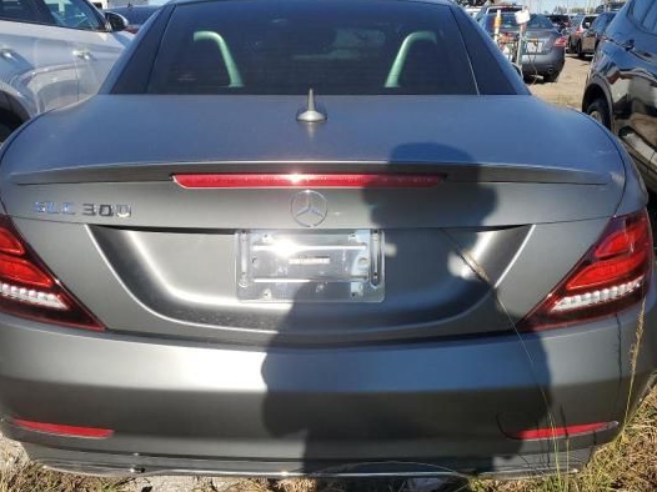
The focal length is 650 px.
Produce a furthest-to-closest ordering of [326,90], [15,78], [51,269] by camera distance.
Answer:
[15,78]
[326,90]
[51,269]

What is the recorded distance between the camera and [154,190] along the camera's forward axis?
4.68 ft

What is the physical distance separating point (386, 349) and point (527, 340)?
12.6 inches

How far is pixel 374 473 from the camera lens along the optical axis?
156 centimetres

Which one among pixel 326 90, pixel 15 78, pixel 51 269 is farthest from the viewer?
pixel 15 78

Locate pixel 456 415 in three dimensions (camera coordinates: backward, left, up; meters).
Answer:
(-1.48, -0.29, -0.38)

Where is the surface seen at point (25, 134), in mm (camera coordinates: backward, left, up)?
(-1738, 818, 302)

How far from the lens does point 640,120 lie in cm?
411

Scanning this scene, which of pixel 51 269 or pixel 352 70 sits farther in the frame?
pixel 352 70

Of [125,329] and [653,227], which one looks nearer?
[125,329]

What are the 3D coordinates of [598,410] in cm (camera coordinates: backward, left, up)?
(-155, -64, -39)

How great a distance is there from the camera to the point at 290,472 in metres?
1.57

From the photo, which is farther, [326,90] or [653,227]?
[653,227]

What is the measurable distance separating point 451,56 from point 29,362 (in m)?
1.72

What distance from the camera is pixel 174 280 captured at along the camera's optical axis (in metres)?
1.47

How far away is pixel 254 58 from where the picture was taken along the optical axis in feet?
7.71

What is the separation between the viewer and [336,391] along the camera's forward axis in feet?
4.73

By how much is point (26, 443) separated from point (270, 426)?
648 millimetres

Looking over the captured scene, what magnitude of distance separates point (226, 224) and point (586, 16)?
1156 inches

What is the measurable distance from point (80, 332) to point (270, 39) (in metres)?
1.39

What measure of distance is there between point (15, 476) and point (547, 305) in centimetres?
172

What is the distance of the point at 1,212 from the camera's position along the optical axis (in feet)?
4.90

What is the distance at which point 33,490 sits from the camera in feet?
6.56
